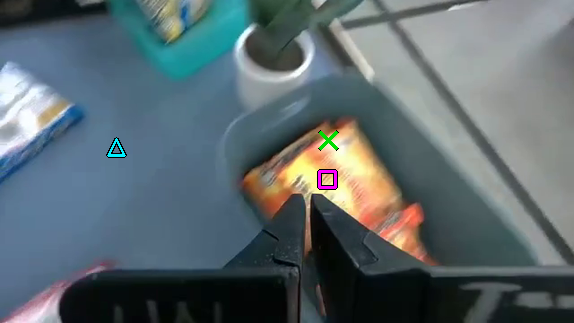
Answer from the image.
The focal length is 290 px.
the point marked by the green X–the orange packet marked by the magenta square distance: 1.6 in
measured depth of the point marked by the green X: 12.1 in
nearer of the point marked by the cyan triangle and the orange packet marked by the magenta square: the orange packet marked by the magenta square
